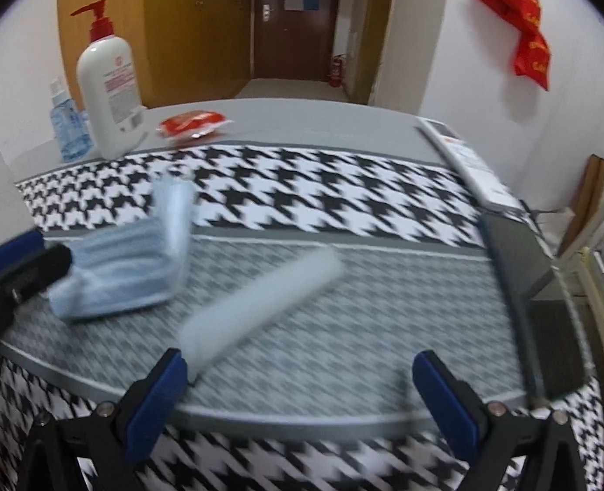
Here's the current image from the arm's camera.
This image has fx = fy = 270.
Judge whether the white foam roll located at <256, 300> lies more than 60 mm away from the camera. yes
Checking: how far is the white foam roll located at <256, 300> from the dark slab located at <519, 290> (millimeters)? 177 mm
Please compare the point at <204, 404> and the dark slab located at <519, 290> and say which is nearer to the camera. the point at <204, 404>
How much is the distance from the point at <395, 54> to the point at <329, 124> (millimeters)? 1460 mm
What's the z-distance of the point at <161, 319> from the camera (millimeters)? 128 mm
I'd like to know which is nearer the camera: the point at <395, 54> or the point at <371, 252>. the point at <371, 252>
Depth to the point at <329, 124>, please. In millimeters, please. 301 mm
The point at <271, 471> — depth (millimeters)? 83 mm
